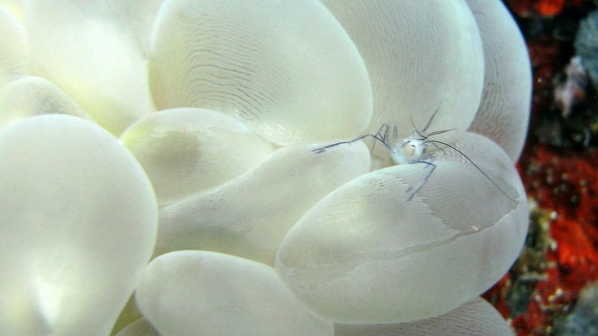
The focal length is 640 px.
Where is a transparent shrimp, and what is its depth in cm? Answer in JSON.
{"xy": [414, 150], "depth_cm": 6.9}
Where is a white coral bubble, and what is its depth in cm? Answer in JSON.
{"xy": [408, 238], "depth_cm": 5.9}
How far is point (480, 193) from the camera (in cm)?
6.4
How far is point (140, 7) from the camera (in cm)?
6.7
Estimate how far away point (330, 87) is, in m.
0.064
